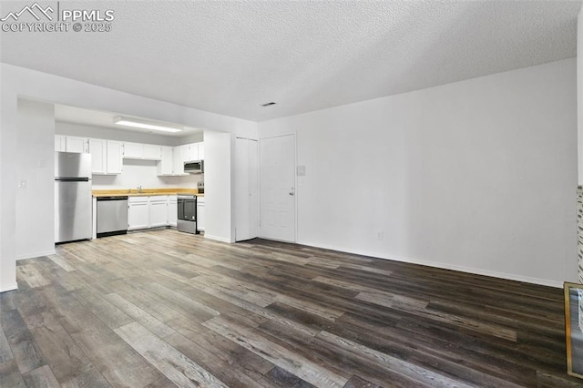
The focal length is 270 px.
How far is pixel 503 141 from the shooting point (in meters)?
3.36

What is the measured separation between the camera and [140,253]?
4.69 metres

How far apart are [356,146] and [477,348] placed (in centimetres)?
320

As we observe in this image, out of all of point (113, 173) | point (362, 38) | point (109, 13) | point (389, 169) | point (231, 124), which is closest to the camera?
point (109, 13)

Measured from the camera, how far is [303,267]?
3.87 meters

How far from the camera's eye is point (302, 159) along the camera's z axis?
17.2 feet

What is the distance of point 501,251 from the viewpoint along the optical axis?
133 inches

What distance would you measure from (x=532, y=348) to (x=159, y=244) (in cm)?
554

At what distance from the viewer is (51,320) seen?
238cm

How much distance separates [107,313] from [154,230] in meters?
4.99

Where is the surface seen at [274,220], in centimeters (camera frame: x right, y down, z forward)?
(-35, 56, 573)

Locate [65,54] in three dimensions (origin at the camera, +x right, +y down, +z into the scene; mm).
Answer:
(-2283, -1410, 2770)

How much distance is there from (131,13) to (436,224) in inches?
161

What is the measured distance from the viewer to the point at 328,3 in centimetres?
205

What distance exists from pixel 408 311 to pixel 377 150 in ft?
8.27

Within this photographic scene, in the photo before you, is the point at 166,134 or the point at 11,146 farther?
the point at 166,134

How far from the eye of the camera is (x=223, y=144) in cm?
561

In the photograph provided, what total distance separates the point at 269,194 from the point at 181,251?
6.64ft

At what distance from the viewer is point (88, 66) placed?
10.0 feet

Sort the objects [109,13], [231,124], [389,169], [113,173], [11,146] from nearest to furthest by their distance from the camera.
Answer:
[109,13], [11,146], [389,169], [231,124], [113,173]

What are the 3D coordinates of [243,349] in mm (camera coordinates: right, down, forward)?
(-342, 1110, 1962)

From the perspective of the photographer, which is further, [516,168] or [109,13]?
[516,168]
